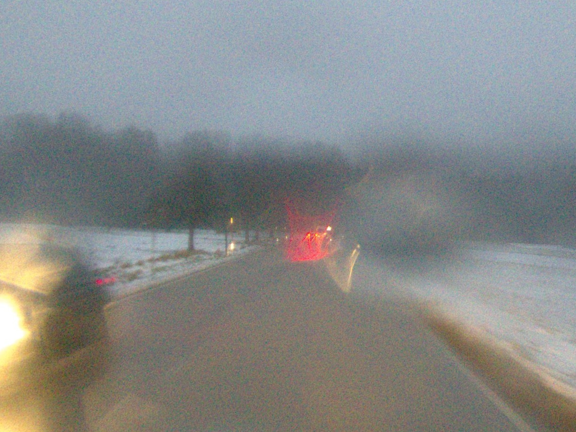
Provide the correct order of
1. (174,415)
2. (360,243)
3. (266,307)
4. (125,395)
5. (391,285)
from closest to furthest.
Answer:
(174,415) → (125,395) → (266,307) → (391,285) → (360,243)

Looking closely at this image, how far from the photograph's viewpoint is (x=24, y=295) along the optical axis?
27.0ft

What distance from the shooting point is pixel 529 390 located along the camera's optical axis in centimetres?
738

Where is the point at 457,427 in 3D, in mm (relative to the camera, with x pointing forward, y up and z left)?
(6107, -1641, -1381)

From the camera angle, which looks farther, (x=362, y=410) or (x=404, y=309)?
(x=404, y=309)

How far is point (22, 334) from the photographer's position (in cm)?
817

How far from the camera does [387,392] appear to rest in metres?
7.33

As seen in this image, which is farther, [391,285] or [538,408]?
[391,285]

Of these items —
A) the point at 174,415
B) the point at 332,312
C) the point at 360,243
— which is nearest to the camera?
the point at 174,415

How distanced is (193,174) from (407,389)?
154 ft

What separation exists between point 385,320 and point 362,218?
117 feet

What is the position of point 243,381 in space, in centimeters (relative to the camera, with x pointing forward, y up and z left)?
(803, -166, 46)

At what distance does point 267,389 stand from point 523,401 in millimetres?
2454

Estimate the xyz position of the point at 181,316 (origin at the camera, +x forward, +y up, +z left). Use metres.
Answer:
(14.71, -1.83, 2.04)

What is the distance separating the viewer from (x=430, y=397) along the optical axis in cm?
713

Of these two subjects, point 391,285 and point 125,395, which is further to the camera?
point 391,285

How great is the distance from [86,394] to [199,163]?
47221mm

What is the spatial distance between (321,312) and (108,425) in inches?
351

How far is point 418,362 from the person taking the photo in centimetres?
909

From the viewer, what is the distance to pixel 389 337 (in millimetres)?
11231

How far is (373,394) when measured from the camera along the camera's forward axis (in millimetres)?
7301

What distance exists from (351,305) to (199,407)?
944cm

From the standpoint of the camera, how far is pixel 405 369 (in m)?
8.57
